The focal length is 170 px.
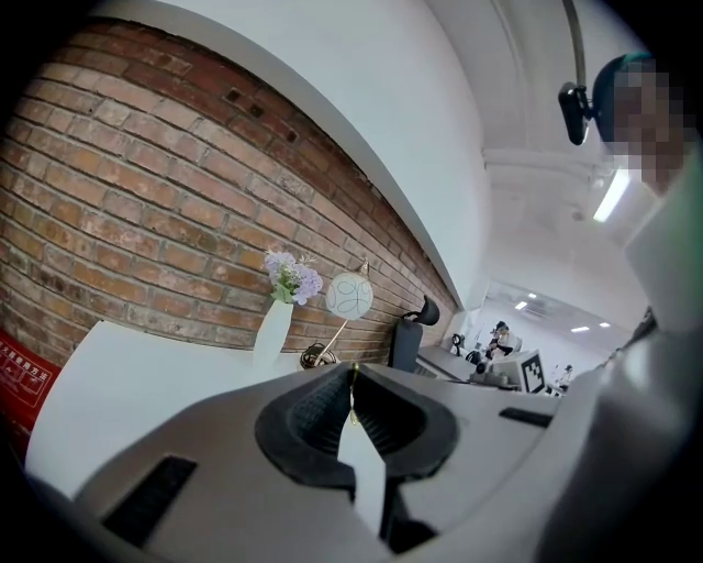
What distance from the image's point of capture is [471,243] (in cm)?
143.6

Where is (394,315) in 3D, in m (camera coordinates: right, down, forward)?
(0.277, 0.211, 1.018)

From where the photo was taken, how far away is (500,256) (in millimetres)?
2328

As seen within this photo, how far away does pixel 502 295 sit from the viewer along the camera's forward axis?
3.135 metres

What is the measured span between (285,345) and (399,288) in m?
0.686

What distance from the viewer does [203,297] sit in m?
0.340

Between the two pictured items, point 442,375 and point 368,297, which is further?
point 442,375

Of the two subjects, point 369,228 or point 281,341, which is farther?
point 369,228

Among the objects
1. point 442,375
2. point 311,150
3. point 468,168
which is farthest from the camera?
point 442,375

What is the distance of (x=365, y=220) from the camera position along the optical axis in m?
0.626

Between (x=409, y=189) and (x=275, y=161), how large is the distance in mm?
441

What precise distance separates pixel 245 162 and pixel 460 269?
5.428ft

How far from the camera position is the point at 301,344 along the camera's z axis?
1.957ft

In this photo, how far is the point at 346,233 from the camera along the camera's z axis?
58.9 centimetres

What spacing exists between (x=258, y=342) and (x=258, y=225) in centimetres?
30.5

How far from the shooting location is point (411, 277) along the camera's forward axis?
1021 millimetres

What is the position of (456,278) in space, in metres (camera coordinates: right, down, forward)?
(0.940, -0.027, 1.338)
